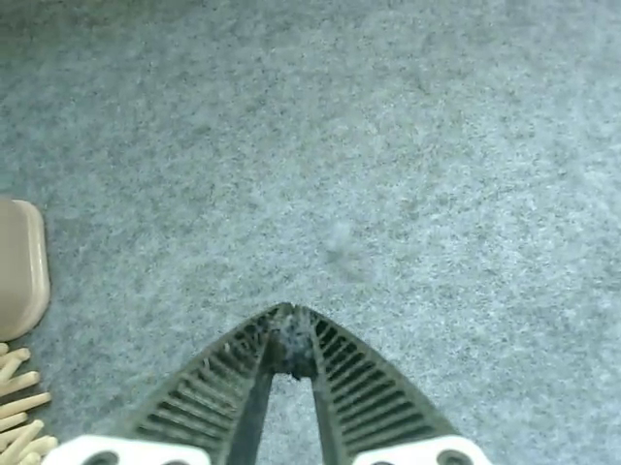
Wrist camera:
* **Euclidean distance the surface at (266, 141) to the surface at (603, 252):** 16.6 cm.
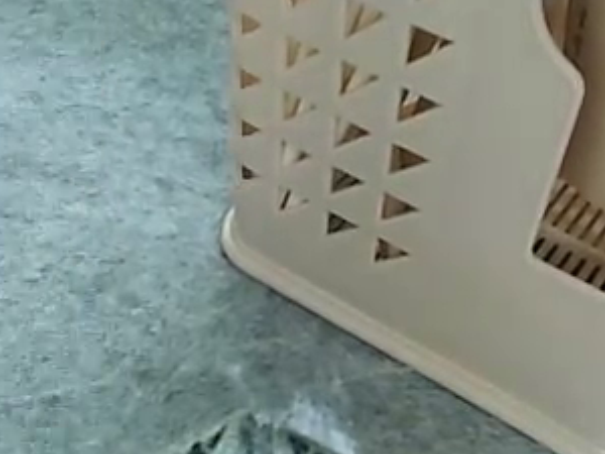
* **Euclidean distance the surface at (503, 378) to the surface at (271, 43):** 10.4 cm.
